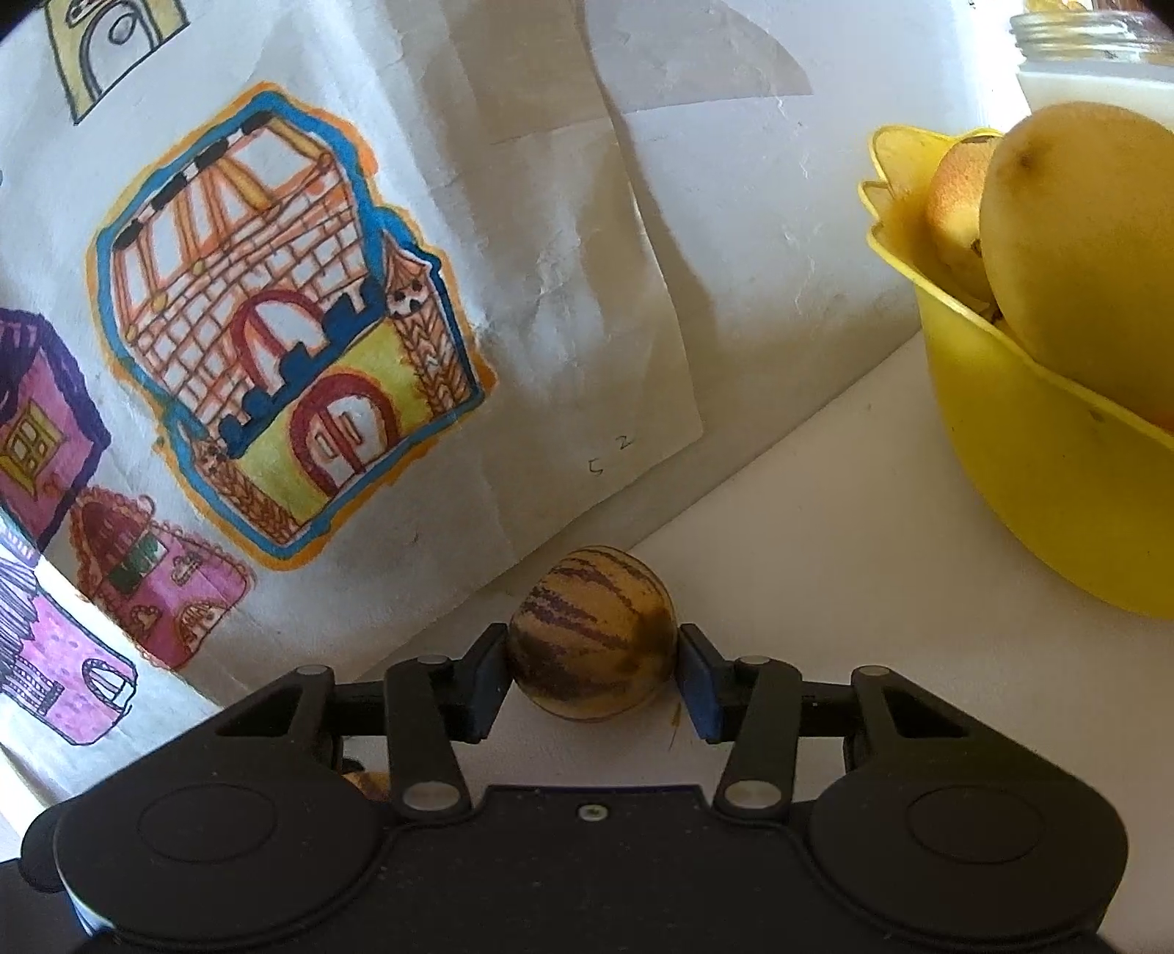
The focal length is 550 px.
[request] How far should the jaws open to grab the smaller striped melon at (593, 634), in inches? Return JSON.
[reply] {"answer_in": 1.8}
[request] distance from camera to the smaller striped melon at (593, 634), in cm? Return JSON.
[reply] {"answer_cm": 13.5}
